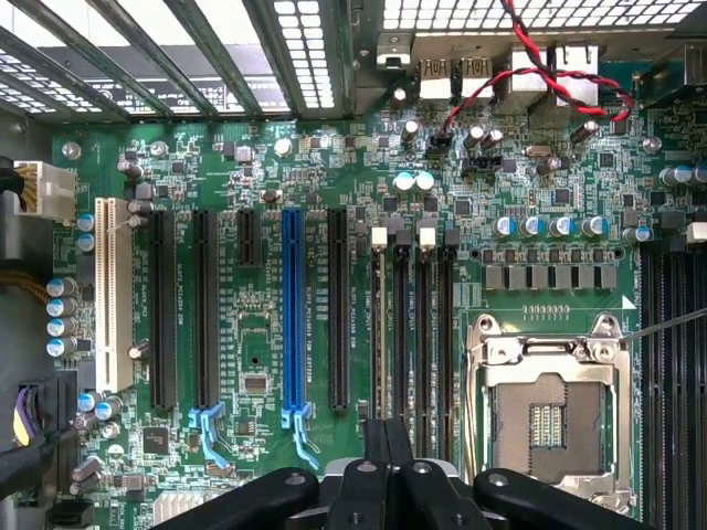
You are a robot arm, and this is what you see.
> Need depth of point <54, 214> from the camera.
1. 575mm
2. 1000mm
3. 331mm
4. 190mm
4.
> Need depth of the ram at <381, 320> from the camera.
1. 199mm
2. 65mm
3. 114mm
1.
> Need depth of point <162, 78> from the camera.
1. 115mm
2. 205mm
2.
